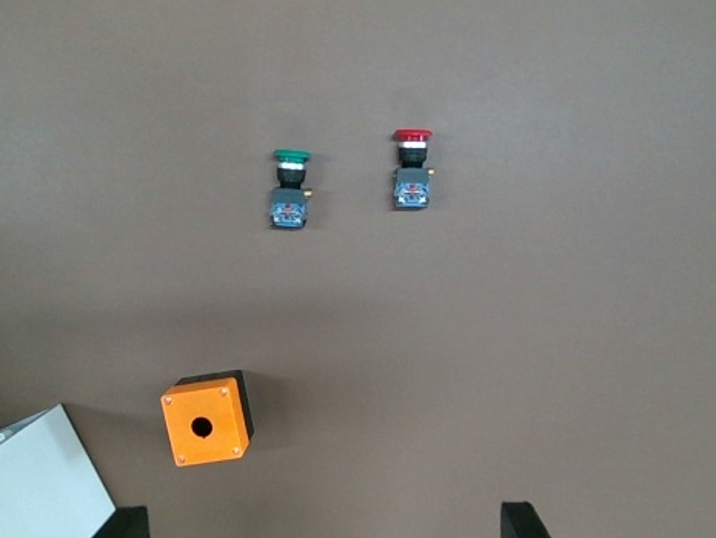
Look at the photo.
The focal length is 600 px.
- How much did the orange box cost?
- Can't tell from the photo.
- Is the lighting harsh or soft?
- The lighting is fairly soft, with faint, blurry shadows on the surface.
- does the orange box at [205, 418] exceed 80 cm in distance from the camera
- No
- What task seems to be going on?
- Possibly assembling a push-button box.
